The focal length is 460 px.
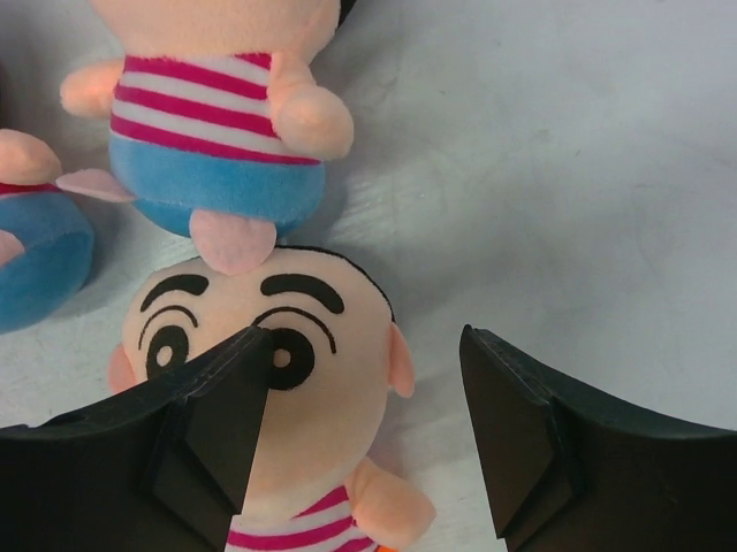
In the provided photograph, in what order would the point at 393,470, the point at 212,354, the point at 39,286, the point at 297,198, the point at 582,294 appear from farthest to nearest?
the point at 393,470 → the point at 582,294 → the point at 39,286 → the point at 297,198 → the point at 212,354

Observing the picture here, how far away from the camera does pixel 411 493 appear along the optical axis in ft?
0.602

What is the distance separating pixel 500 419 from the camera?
0.107 metres

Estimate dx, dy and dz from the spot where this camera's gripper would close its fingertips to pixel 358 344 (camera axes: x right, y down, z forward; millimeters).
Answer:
(0, 5, 6)

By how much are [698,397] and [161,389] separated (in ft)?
0.802

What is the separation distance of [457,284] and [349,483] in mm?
103

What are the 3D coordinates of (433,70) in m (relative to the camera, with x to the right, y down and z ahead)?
(0.031, -0.095, 0.210)

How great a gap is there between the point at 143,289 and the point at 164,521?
0.391ft

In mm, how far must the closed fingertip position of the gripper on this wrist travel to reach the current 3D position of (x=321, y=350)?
13

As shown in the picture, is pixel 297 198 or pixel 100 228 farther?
pixel 100 228

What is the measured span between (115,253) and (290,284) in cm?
13.2

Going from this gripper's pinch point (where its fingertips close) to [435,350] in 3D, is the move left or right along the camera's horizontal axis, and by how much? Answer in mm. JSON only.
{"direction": "right", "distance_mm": 38}

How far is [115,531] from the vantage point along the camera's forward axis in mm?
63

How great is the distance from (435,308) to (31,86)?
0.767ft

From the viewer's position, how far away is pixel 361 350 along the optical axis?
156 mm

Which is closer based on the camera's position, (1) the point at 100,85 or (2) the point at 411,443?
(1) the point at 100,85

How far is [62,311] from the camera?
0.800 ft

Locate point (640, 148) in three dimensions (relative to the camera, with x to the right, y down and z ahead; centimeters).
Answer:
(12.6, -5.8, 20.6)

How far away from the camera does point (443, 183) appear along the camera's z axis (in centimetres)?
21.6

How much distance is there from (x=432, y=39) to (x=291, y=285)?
135 millimetres

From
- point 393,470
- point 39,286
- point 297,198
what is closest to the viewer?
point 297,198

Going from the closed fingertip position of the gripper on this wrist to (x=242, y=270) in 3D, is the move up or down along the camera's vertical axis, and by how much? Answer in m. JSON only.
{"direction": "up", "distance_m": 0.020}

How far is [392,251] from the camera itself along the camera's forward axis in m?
0.223

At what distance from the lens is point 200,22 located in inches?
5.47

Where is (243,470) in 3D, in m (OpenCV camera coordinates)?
(-0.032, 0.051, 0.117)

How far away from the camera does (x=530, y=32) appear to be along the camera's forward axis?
203 millimetres
